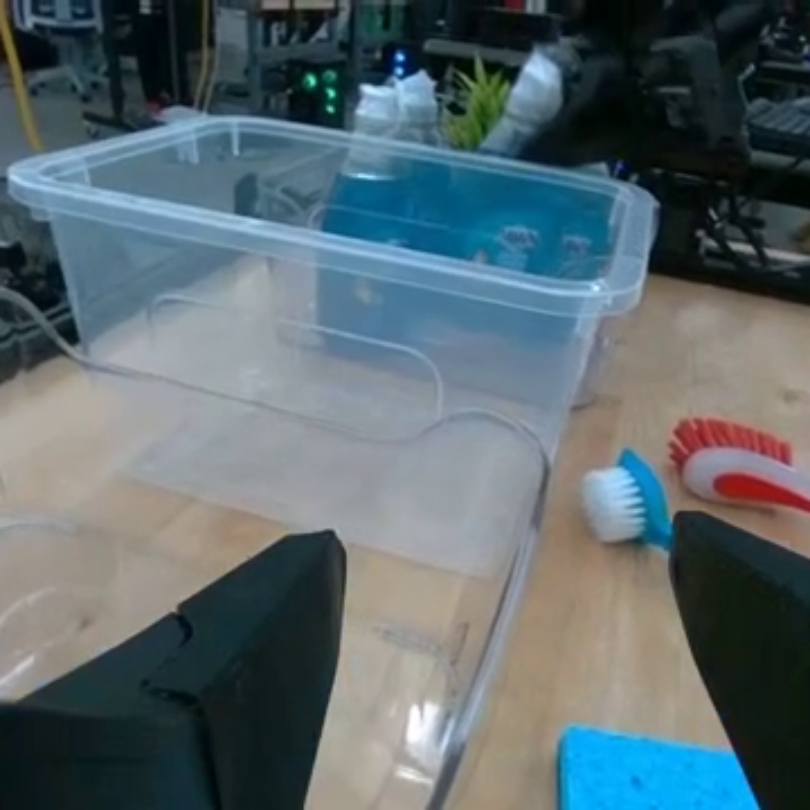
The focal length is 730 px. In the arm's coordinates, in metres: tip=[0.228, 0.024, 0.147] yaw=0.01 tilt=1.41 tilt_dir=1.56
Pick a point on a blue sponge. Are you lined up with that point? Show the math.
Blue sponge: at (622, 772)
Spot straight below the gripper: below the picture
Offset right in the picture ≈ 0.070 m
Offset up in the picture ≈ 0.064 m
Picture right, in the arm's axes = (cos(yaw), sin(yaw)) = (cos(0.01), sin(0.01)) = (1.000, 0.010)
Picture up, in the arm's axes = (-sin(yaw), cos(yaw)) = (-0.010, 1.000)
Move = offset right * picture right + offset up * picture up = 0.070 * (1.000, 0.010) + 0.064 * (-0.010, 1.000) = (0.069, 0.065) m
New position = tip + move = (0.228, 0.024) + (0.069, 0.065) = (0.297, 0.089) m
Length of the move = sqrt(0.069^2 + 0.065^2) = 0.095 m
Lined up (within 0.02 m)? 0.095 >= 0.02, so no
